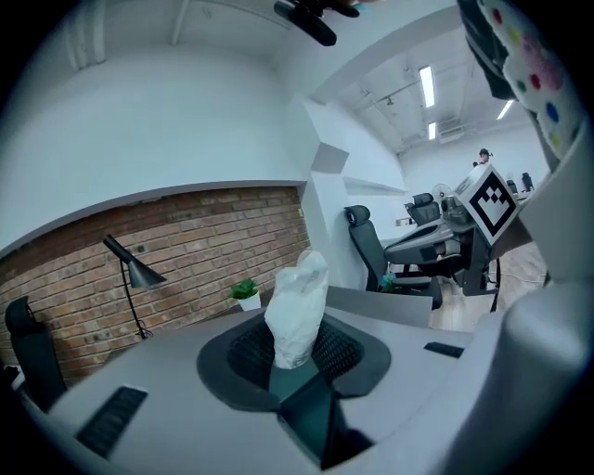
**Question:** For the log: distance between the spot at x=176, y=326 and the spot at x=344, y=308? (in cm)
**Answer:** 83.0 cm

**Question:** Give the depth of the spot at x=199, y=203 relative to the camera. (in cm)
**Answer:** 68.0 cm

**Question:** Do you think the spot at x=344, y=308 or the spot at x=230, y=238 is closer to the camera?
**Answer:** the spot at x=344, y=308

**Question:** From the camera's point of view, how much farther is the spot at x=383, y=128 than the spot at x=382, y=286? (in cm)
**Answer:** 193.6 cm

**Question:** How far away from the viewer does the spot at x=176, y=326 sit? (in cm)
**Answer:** 52.2 cm

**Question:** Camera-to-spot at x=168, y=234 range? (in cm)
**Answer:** 57.0 cm

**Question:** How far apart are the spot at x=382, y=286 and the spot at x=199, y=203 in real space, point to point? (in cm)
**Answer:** 141.2 cm

